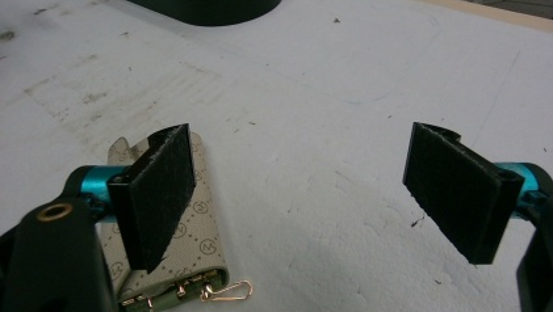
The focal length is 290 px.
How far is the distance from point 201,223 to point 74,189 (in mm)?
81

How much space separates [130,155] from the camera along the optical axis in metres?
0.175

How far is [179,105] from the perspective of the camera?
244 mm

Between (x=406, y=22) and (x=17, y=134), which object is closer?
(x=17, y=134)

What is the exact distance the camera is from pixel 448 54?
269 mm

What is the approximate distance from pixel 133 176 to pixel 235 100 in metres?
0.179

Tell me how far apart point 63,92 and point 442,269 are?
33.4 centimetres

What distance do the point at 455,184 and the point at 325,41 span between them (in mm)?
245

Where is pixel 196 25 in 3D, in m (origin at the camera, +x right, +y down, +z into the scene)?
(-0.093, -0.152, 0.331)

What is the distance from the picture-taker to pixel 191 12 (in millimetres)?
322

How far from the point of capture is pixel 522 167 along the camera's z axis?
3.24 inches

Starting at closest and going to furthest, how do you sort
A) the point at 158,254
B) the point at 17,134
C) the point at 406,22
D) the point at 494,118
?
1. the point at 158,254
2. the point at 494,118
3. the point at 17,134
4. the point at 406,22

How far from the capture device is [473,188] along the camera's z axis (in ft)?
0.253

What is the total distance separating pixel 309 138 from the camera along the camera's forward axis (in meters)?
0.212

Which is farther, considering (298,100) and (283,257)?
(298,100)

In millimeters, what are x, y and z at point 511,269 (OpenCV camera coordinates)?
(123, 59, 148)

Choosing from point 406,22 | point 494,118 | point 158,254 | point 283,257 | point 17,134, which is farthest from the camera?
point 406,22

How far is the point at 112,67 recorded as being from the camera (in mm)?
289

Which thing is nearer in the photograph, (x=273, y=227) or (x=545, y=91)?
(x=273, y=227)

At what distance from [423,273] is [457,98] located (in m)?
0.154

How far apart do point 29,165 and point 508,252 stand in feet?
1.051

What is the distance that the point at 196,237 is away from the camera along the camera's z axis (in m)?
0.147

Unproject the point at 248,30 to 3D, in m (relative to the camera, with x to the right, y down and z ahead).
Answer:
(-0.031, -0.139, 0.316)
